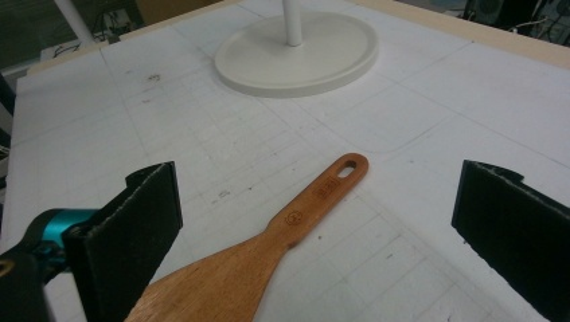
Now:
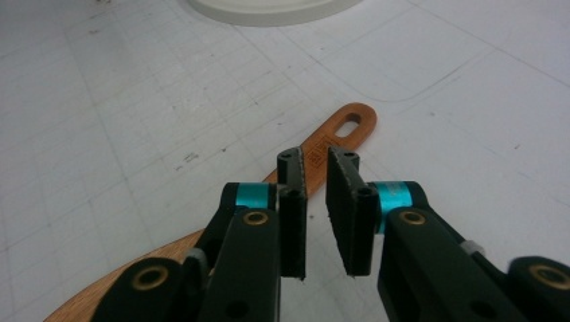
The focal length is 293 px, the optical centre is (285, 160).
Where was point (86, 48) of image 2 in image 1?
[140, 113]
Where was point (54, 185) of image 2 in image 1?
hidden
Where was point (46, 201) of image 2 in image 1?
hidden
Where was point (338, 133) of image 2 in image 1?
[339, 175]
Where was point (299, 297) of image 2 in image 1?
[310, 296]
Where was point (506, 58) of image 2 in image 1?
[466, 121]
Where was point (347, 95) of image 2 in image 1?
[345, 148]
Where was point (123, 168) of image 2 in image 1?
hidden
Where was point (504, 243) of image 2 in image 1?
[470, 255]
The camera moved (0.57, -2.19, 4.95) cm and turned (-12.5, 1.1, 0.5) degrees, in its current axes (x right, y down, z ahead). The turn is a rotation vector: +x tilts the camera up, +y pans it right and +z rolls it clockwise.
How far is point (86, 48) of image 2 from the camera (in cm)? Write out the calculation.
Same point in image 1: (140, 113)
Lens distortion: small
Corrected for the turn = (140, 113) rotated by (12.5, -1.1, -0.5) degrees = (123, 44)
Shift in x = 123 − 86 = 37 px
Pixels from centre = 123 − 285 = -162 px
Depth = (focal length × move right − pixels from centre × move ahead) / shift = (293 × 0.57 − (-162) × 4.95) / 37 = (167.01 − (-801.9)) / 37 = 968.91 / 37 = 26.2 cm
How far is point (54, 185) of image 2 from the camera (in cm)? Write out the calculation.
Same point in image 1: hidden, so can't triangulate
Estimated depth ≈ 18.2 cm
